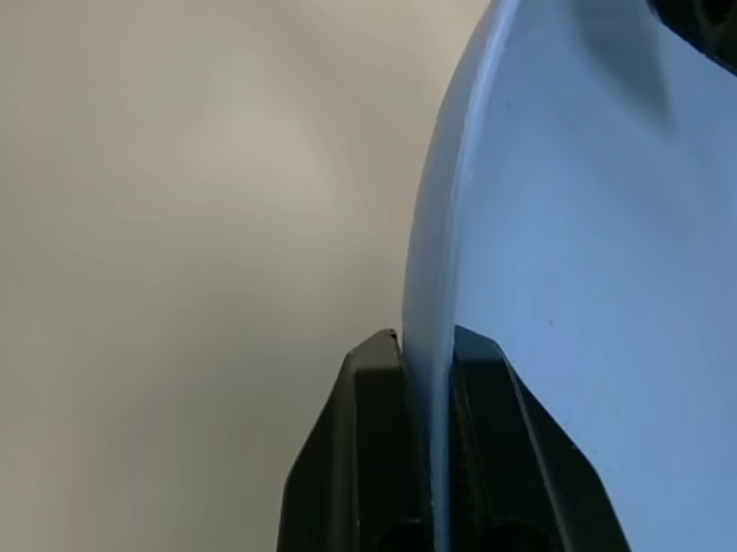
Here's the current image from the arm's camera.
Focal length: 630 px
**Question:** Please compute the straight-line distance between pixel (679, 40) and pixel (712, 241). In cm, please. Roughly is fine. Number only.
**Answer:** 5

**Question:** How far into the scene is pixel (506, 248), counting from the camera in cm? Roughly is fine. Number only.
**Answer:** 12

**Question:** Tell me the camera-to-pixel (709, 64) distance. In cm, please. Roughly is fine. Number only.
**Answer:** 16

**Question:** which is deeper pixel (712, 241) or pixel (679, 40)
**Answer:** pixel (712, 241)

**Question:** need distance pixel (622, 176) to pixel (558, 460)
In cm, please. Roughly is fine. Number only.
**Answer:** 9

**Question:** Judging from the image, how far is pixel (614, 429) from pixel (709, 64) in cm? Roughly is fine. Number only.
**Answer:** 9

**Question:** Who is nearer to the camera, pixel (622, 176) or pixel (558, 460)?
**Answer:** pixel (558, 460)

